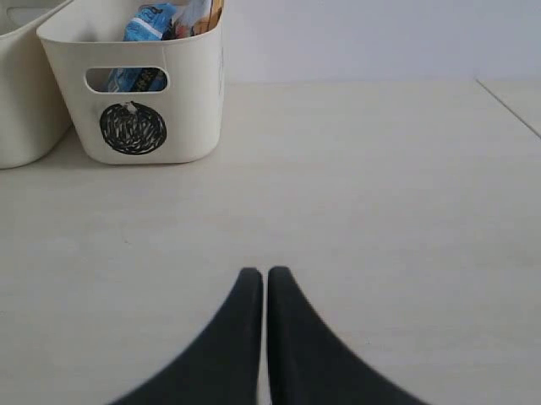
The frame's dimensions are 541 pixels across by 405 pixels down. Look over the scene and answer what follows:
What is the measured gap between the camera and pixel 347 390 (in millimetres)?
62

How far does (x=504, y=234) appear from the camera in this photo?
0.38m

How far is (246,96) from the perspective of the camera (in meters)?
0.62

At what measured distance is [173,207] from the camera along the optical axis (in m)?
0.41

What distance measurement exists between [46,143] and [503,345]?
489 mm

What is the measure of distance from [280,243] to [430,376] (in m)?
0.15

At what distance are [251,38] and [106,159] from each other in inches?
11.48

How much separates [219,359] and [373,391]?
0.03 m

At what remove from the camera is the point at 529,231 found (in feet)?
1.24

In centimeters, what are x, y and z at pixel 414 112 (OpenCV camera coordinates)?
(19.9, -9.9, 57.3)

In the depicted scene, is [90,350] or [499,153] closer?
[90,350]

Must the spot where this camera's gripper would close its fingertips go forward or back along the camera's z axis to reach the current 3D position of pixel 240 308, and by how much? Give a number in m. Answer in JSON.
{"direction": "back", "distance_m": 0.029}

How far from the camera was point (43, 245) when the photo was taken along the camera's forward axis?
0.37m

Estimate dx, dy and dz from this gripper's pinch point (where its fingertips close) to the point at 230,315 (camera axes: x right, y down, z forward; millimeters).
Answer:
(-8, -4, -32)

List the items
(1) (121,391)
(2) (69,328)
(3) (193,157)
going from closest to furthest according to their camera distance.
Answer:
(1) (121,391) < (2) (69,328) < (3) (193,157)

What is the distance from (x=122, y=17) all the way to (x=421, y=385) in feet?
1.88

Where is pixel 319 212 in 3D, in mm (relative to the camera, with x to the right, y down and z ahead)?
(48, 26, 402)

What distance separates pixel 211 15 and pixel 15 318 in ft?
1.13

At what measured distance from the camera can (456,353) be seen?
0.926ft

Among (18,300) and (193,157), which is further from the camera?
(193,157)

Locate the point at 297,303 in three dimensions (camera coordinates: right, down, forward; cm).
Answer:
(0.6, 2.7, 9.4)

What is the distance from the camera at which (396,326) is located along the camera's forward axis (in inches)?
11.79

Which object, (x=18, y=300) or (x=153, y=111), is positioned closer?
(x=18, y=300)

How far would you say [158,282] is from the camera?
33.4 centimetres

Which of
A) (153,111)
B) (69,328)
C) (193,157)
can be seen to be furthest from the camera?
(193,157)

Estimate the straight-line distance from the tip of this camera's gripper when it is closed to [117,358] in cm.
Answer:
20.8

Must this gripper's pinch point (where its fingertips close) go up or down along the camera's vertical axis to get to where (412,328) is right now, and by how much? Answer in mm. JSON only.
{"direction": "down", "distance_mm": 70}
